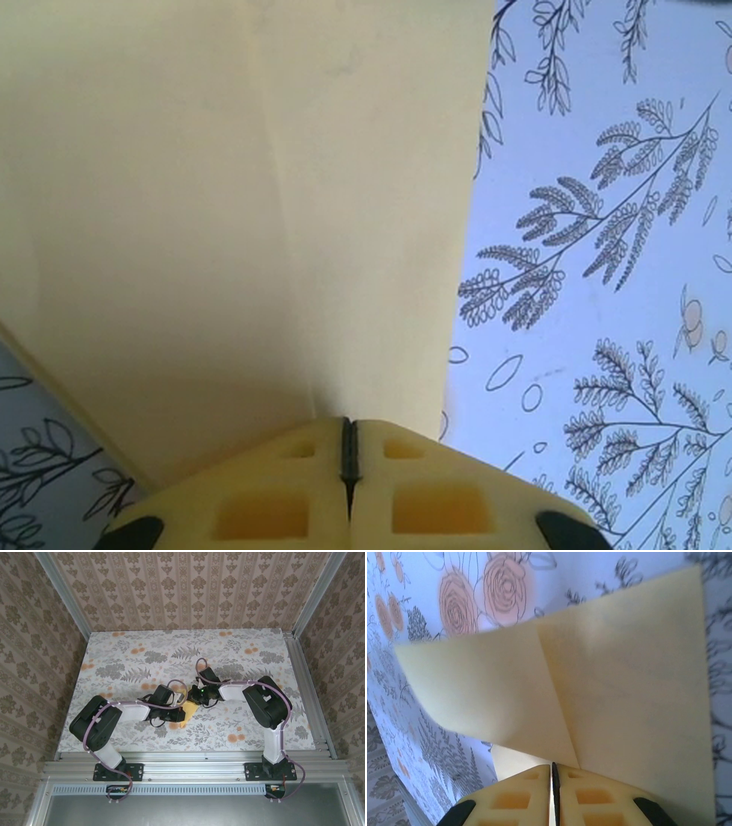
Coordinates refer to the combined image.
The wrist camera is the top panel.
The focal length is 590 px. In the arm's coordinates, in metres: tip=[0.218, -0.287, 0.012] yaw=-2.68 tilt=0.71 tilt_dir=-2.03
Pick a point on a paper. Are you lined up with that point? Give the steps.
Paper: pixel (180, 203)
Spot straight below the gripper: (338, 445)
Gap right in the image ≈ -0.027 m
Gap up in the image ≈ 0.039 m
Image right, in the arm's axes = (cos(yaw), sin(yaw)) = (cos(-2.68), sin(-2.68)) = (-0.895, -0.445)
Image up, in the arm's axes = (-sin(yaw), cos(yaw)) = (0.445, -0.895)
Move = gap right × image right + gap up × image up = -0.027 × (-0.895, -0.445) + 0.039 × (0.445, -0.895) = (0.042, -0.023) m
Target = tip + move = (0.218, -0.287) + (0.042, -0.023) = (0.260, -0.310) m
Length of the move = √(0.042² + (-0.023)²) = 0.048 m
Lined up (within 0.02 m)? 0.048 ≥ 0.02, so no
